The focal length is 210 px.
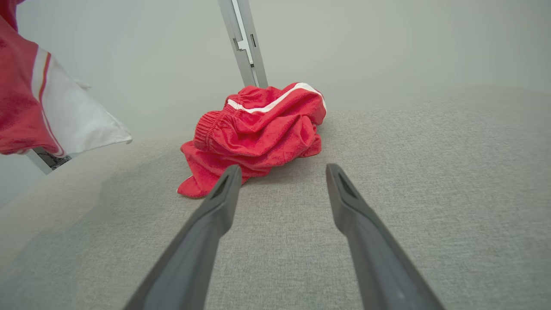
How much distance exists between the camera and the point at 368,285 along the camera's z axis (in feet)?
0.203

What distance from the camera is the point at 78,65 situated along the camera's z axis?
28.86 inches

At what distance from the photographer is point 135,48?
68.0 cm

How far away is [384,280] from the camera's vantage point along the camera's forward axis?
5.8 cm

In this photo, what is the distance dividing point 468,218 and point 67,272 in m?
0.396

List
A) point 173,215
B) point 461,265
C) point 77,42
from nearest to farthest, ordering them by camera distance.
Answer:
1. point 461,265
2. point 173,215
3. point 77,42

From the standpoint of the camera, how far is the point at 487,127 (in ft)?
0.850

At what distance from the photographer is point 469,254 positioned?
0.150m

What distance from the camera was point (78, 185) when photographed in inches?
14.59

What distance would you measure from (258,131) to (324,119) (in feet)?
0.488

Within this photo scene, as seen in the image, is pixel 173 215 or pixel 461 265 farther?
pixel 173 215

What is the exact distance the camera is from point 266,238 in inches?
7.74

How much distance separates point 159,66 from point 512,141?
86.1 centimetres

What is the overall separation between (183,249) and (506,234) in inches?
8.89

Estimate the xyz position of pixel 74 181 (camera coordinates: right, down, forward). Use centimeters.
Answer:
(-38.2, 5.1, 39.1)

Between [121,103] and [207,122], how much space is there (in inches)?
31.46

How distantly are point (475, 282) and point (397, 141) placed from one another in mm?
167

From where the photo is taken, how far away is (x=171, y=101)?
77.4 centimetres

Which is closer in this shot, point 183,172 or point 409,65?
point 183,172

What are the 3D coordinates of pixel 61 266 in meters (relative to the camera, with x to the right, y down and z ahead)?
(-0.242, 0.127, 0.227)

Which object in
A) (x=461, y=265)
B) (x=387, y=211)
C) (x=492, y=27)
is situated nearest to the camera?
(x=461, y=265)

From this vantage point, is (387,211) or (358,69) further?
(358,69)

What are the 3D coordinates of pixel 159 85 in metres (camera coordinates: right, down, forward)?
(-0.408, -0.241, 0.744)
